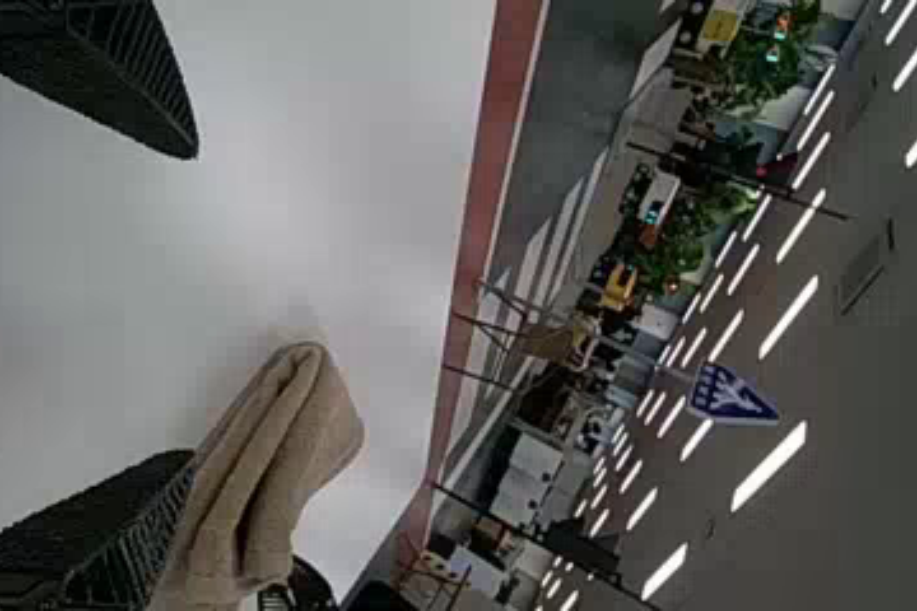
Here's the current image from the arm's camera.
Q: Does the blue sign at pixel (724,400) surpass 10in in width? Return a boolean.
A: True
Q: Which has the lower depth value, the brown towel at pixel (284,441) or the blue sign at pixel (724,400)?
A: brown towel
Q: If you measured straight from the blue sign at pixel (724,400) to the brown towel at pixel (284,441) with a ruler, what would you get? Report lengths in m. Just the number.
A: 3.356
